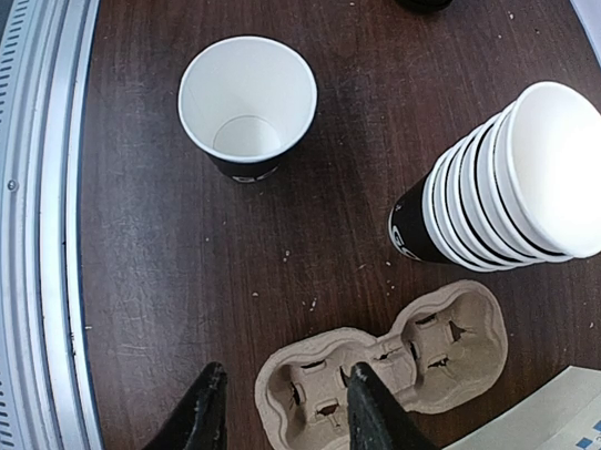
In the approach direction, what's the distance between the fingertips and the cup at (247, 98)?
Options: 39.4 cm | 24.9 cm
24.9 cm
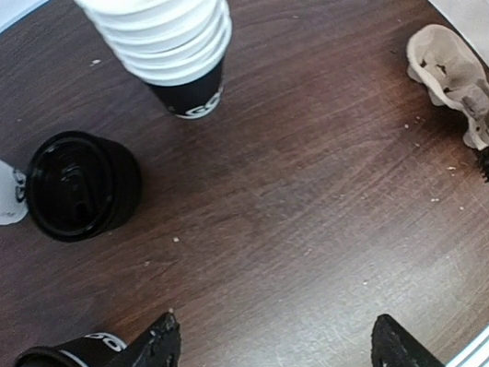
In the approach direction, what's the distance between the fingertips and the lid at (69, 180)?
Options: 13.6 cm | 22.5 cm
13.6 cm
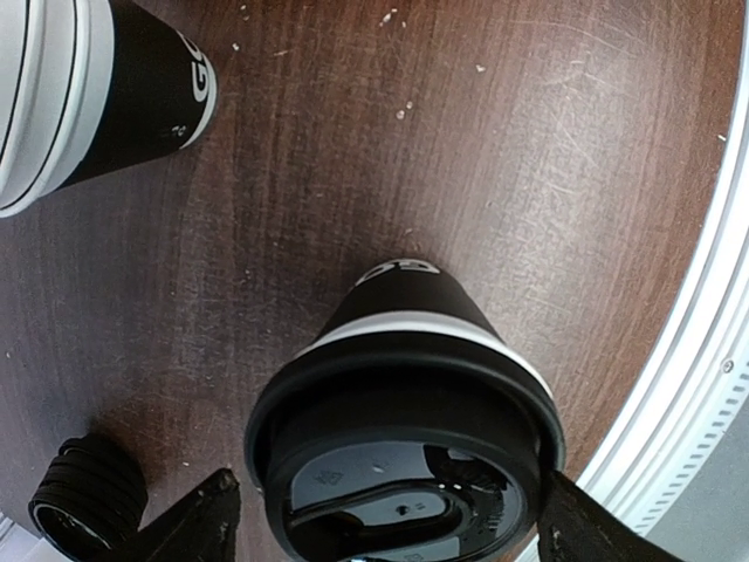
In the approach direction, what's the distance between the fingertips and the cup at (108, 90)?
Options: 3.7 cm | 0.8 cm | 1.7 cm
3.7 cm
